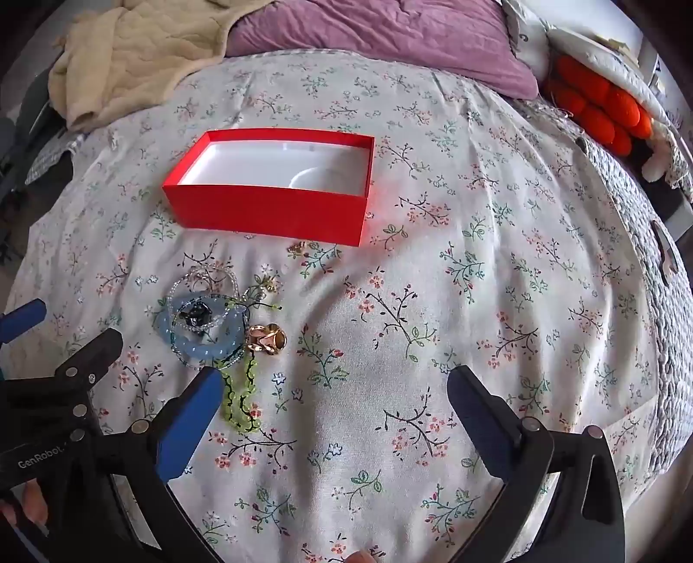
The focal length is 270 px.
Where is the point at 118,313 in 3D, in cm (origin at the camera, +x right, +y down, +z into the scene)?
(-20.7, 2.0, 18.6)

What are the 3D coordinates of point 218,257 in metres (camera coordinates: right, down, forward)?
(-0.106, -0.031, 0.218)

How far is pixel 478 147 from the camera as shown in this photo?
0.295m

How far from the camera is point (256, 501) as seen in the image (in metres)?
0.132

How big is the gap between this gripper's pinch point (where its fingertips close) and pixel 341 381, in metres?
0.050

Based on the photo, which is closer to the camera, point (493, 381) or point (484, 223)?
point (493, 381)

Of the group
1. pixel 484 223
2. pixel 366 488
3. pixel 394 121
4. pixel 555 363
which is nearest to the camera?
pixel 366 488

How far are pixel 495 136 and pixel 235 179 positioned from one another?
375mm

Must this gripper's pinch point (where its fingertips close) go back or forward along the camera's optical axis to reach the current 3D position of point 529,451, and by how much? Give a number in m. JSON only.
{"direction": "back", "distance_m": 0.079}

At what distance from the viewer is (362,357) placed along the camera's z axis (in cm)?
18.2

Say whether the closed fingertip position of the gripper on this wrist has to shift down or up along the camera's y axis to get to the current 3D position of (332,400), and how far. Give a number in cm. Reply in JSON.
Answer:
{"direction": "down", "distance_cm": 3.5}

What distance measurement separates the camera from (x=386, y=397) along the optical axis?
0.167 m

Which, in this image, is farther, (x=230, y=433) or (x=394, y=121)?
(x=394, y=121)

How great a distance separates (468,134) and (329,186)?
0.845 ft

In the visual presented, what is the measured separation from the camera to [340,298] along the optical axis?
201 millimetres

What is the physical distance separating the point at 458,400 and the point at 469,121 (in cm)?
40.8

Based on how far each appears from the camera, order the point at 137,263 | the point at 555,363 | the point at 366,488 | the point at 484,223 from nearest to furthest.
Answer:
the point at 366,488 < the point at 555,363 < the point at 137,263 < the point at 484,223

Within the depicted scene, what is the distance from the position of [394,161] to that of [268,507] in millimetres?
348

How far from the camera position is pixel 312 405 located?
167mm

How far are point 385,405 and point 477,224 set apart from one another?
19.4cm

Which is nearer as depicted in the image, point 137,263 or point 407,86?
point 137,263

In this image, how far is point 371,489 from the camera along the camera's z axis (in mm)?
139

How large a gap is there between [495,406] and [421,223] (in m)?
0.197

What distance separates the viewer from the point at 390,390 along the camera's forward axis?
17.0 centimetres

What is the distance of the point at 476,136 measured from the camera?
30.6 cm

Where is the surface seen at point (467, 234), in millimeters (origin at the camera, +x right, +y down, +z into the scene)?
(124, -56, 231)

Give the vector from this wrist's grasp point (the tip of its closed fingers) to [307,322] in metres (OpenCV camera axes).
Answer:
(-0.025, -0.014, 0.067)
